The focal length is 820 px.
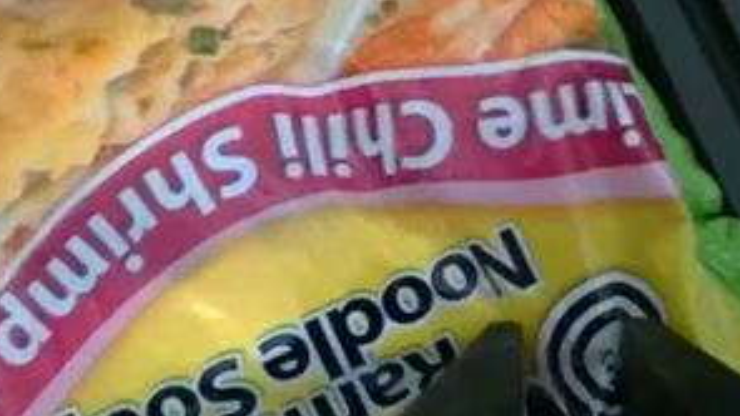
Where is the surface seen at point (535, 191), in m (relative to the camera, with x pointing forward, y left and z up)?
(0.098, -0.021, 0.002)

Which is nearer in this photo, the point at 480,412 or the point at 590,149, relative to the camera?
the point at 480,412

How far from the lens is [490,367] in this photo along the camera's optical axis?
86 millimetres

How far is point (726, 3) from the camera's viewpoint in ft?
0.414

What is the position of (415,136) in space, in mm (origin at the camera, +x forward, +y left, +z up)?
(104, -6, 9)

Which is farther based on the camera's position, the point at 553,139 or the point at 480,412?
the point at 553,139

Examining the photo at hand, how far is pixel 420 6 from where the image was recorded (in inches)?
4.28

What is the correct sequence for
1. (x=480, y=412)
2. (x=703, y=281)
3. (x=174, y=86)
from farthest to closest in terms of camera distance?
(x=174, y=86)
(x=703, y=281)
(x=480, y=412)

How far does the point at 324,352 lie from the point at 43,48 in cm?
6.3

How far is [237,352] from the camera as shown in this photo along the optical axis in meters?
0.105

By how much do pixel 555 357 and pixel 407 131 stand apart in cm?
3.4

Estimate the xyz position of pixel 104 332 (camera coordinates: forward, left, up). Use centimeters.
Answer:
(10.9, 3.3, -1.6)

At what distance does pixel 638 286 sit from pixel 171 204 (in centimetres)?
6.1

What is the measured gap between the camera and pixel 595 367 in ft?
0.308

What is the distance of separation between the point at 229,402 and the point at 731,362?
0.062 metres

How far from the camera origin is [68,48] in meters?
0.124

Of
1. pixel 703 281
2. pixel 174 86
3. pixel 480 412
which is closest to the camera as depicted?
pixel 480 412

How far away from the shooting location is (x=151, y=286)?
0.359 ft

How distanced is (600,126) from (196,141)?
0.054m

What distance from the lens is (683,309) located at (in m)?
0.093

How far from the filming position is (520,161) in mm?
99

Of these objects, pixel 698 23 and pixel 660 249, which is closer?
pixel 660 249
